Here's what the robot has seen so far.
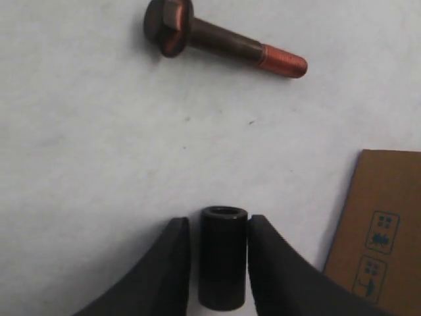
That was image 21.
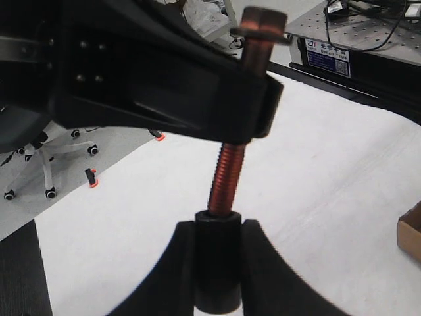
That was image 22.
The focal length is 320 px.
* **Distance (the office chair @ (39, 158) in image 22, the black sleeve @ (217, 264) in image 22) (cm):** 245.2
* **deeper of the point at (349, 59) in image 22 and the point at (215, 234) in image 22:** point at (349, 59) in image 22
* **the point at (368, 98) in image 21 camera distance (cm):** 15.8
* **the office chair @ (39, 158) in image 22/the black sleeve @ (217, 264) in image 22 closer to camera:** black sleeve
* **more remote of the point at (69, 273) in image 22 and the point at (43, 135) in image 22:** point at (43, 135) in image 22
